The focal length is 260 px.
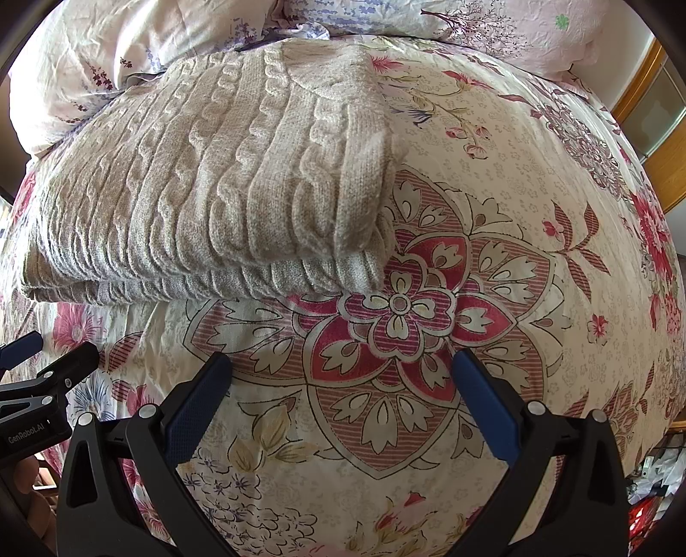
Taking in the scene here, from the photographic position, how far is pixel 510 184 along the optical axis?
10.6 cm

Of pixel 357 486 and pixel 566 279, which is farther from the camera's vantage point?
pixel 566 279

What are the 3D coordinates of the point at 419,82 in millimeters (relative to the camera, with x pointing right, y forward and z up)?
(49, 129, 125)

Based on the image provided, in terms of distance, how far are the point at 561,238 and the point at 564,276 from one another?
21mm

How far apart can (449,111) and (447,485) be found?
0.589 ft

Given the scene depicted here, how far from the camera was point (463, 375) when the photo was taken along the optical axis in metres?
0.07

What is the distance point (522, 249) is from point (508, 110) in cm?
10.8

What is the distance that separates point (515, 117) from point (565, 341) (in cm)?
13.9

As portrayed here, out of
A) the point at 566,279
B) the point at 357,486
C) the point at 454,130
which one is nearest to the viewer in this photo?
the point at 357,486

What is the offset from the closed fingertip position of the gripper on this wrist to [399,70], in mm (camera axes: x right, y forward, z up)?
(36, 4, 174)

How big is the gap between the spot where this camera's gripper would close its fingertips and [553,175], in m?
0.16

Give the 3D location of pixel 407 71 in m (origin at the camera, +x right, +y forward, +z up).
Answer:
(0.043, 0.133, 0.138)

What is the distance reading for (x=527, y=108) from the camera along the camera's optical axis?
0.13 meters

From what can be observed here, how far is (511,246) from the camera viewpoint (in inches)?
3.77

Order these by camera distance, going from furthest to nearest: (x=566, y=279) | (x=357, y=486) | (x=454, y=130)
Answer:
1. (x=454, y=130)
2. (x=566, y=279)
3. (x=357, y=486)

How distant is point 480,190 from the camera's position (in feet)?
0.34

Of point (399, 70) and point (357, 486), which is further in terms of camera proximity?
point (399, 70)

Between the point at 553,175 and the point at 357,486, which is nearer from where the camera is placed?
the point at 357,486

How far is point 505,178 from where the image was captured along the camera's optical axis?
10.7 centimetres

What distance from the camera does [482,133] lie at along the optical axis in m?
0.12

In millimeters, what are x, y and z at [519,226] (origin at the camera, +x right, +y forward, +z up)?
(80, 99, 23)

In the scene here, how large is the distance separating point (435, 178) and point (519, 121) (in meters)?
0.10

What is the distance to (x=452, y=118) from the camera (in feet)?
0.39

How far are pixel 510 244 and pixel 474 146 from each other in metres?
0.06

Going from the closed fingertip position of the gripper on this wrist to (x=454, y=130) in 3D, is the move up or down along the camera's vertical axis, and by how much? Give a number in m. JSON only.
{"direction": "up", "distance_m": 0.115}

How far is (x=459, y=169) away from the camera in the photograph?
0.11 m
